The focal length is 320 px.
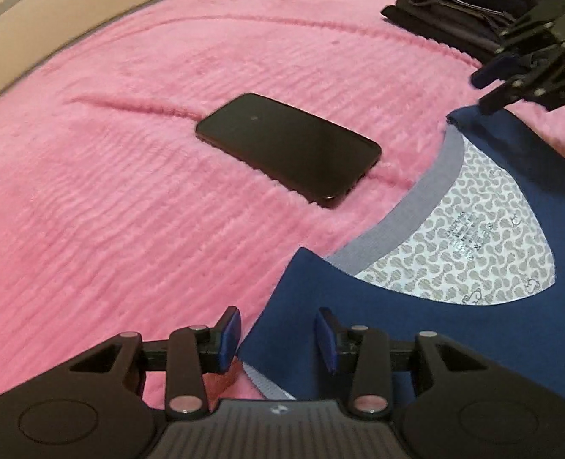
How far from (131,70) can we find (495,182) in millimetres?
495

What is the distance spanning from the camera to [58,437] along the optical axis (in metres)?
0.039

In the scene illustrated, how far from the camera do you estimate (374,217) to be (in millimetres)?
193

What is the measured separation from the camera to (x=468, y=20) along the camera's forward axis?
315 mm

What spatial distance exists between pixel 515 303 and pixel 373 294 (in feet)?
0.292

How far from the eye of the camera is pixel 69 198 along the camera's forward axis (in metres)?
0.244

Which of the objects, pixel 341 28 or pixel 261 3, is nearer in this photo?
pixel 341 28

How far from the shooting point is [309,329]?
149mm

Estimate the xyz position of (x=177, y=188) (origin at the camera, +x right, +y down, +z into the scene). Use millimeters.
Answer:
(-79, -31, 228)

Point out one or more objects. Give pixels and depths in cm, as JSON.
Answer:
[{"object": "black smartphone", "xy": [289, 149], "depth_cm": 23.5}, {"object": "navy T-shirt", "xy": [489, 330], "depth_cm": 13.5}, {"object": "pink ribbed plush blanket", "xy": [116, 179], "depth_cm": 24.6}]

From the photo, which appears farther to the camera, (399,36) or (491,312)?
(399,36)

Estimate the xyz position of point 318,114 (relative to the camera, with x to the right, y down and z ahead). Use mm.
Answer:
(32, -101, 263)

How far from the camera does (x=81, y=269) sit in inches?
7.66

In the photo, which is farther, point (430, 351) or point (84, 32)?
point (84, 32)

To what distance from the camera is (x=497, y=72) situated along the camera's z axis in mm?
194

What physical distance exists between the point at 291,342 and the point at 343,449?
101mm

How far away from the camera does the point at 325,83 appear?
29.7 centimetres

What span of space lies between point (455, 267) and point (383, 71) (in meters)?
0.244
